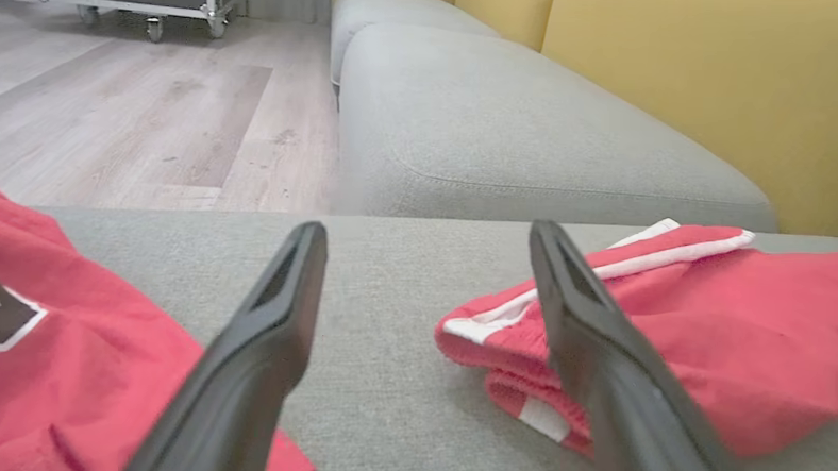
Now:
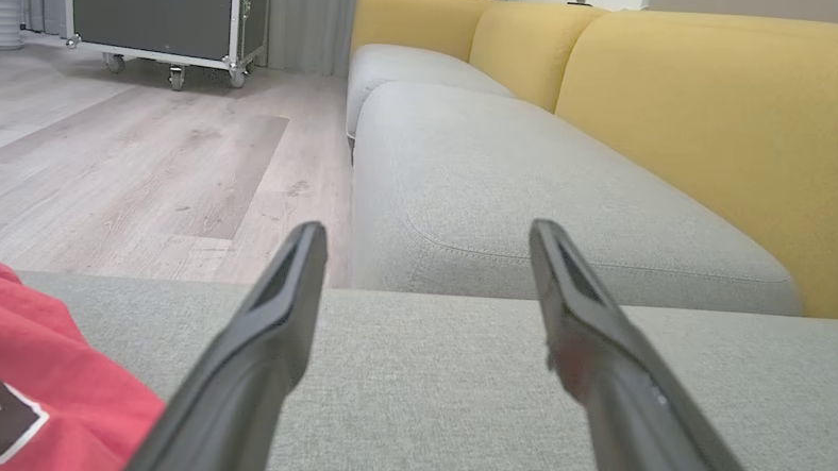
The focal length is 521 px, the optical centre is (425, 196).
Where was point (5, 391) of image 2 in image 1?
[3, 291]
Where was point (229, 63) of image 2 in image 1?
[207, 12]
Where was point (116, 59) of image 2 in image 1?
[91, 11]
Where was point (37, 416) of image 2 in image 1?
[36, 312]
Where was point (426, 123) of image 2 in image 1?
[410, 63]
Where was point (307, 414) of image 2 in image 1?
hidden
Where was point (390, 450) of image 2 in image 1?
[374, 341]
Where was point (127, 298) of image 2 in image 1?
[116, 223]
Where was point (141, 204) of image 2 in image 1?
[128, 156]
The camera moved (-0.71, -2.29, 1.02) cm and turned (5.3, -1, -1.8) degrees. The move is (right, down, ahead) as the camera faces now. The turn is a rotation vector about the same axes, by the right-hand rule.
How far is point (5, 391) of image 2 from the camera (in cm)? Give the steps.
Same point in image 1: (3, 291)
Lens distortion: too large to triangulate
Estimated depth ≈ 19.1 cm
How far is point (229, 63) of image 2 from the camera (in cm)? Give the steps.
Same point in image 1: (207, 12)
Lens distortion: small
Without the rotation = (207, 12) rotated by (-5.3, 1, 1.8) degrees = (228, 59)
Parallax in y = 59 − 63 = -4 px, too small to triangulate
Estimated depth ≈ 236.8 cm
